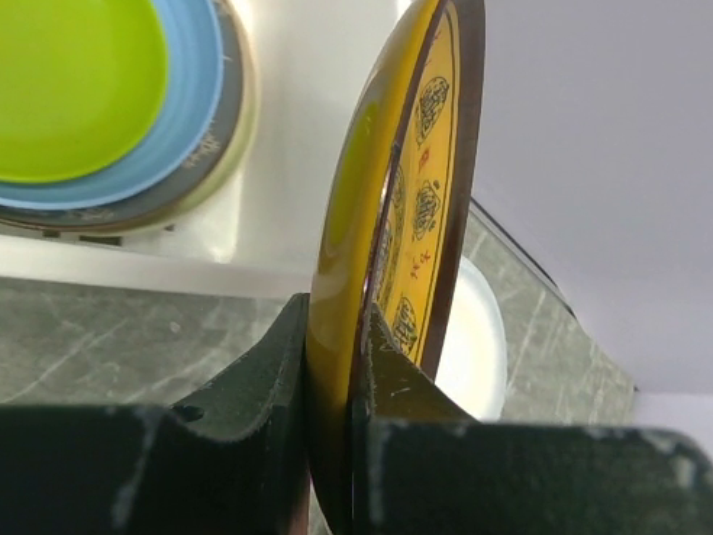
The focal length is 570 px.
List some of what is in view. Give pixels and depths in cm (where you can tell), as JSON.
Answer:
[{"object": "light blue plate", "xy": [199, 51], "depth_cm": 33.4}, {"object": "green plate", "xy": [23, 38], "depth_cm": 28.6}, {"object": "yellow patterned plate", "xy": [402, 184]}]

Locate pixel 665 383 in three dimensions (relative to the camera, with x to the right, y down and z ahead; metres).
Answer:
(0.501, 0.187, 0.913)

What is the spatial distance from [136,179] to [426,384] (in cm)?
25.9

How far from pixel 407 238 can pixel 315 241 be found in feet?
0.506

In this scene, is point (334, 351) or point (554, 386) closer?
point (334, 351)

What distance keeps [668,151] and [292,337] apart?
504mm

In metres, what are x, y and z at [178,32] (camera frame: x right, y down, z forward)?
(-0.106, -0.140, 0.331)

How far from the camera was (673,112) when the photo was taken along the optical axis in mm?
462

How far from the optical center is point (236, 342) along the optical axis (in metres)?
0.424

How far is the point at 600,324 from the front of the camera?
82.2 cm

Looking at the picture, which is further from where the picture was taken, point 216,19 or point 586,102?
point 586,102

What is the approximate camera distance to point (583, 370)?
81.9 cm

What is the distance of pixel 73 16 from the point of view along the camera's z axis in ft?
0.990

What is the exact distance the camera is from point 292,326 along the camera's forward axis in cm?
11.7

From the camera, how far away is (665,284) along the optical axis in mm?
694

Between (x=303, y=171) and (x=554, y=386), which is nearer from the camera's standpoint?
(x=303, y=171)

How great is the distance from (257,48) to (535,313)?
49.7cm

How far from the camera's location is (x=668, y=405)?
0.932 metres
